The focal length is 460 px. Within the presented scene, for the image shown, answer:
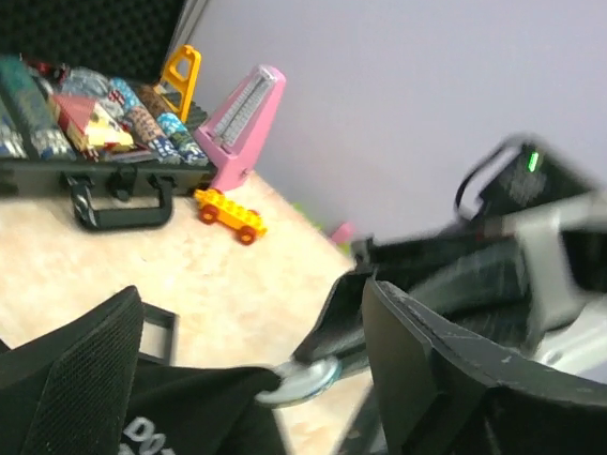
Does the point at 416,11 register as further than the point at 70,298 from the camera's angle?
Yes

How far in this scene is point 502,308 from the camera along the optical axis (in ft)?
0.796

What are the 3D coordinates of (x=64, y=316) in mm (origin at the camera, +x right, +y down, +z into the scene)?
(-227, 84, 416)

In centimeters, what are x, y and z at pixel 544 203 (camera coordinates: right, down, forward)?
(14.5, -1.4, 29.5)

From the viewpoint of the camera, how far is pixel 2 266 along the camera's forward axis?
0.413m

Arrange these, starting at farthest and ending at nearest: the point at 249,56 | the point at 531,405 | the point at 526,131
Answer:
1. the point at 249,56
2. the point at 526,131
3. the point at 531,405

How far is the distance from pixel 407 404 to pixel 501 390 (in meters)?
0.046

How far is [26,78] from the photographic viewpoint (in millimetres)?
535

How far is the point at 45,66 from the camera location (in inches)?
23.07

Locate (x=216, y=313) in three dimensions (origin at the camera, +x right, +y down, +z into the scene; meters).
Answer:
(-0.104, 0.102, 0.542)

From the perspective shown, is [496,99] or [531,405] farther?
[496,99]

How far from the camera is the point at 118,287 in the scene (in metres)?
0.480

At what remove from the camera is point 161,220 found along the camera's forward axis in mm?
577

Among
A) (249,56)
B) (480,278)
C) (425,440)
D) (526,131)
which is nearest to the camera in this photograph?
(425,440)

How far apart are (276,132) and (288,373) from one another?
2.406 feet

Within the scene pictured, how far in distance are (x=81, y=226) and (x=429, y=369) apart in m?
0.500

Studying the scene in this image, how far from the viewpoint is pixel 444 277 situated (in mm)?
243

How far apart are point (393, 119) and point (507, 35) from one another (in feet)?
0.667

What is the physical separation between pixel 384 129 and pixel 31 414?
0.801 meters

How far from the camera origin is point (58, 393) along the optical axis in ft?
0.261

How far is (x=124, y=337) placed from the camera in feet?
0.388

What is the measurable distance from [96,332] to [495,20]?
77.6 centimetres

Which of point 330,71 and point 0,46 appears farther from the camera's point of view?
point 330,71
